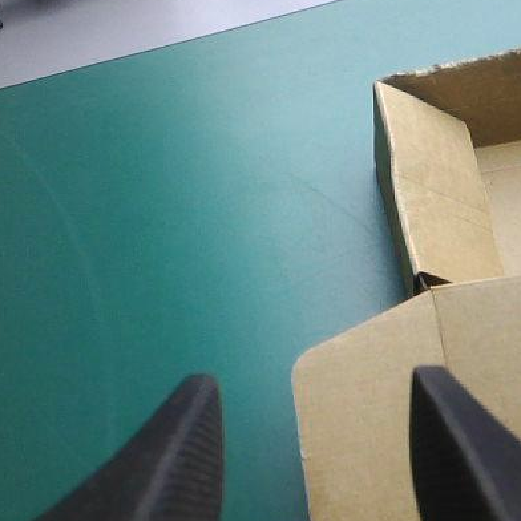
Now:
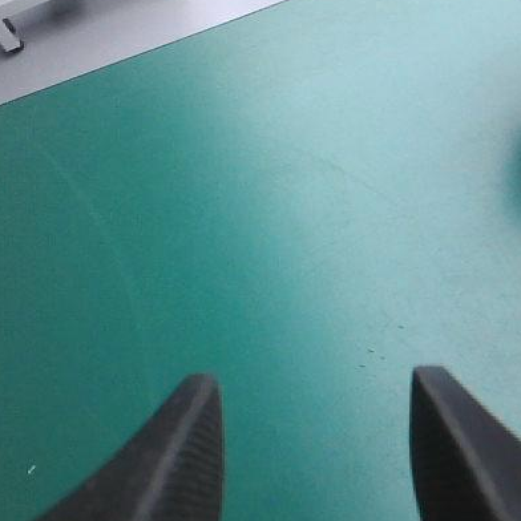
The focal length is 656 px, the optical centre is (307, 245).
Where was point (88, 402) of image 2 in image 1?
[45, 412]
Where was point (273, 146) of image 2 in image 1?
[253, 164]
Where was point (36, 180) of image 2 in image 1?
[8, 177]
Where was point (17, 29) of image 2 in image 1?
out of view
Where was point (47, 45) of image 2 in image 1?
[27, 28]
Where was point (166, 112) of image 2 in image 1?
[148, 119]
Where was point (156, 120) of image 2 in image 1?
[136, 126]
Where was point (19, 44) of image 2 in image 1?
out of view
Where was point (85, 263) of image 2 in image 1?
[53, 268]
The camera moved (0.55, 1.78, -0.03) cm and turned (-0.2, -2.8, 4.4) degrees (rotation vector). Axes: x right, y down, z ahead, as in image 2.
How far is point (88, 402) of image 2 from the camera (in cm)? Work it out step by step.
Same point in image 1: (45, 412)
Lens distortion: small
Corrected for the turn = (45, 412) rotated by (0.2, 2.8, -4.4) degrees = (95, 425)
Shift in y = 425 - 402 = 23 px
Pixels from centre = 425 - 245 = 180 px
Depth = (focal length · move down - pixels from centre · move ahead) / shift = (656 · 1.78 - 180 · (-0.03)) / 23 = (1167.68 - (-5.4)) / 23 = 1173.08 / 23 = 51.0 cm
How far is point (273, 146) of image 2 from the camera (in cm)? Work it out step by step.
Same point in image 1: (253, 164)
Lens distortion: small
Corrected for the turn = (253, 164) rotated by (0.2, 2.8, -4.4) degrees = (279, 165)
Shift in y = 165 - 146 = 19 px
Pixels from centre = 165 - 245 = -80 px
Depth = (focal length · move down - pixels from centre · move ahead) / shift = (656 · 1.78 - (-80) · (-0.03)) / 19 = (1167.68 - 2.4) / 19 = 1165.28 / 19 = 61.3 cm
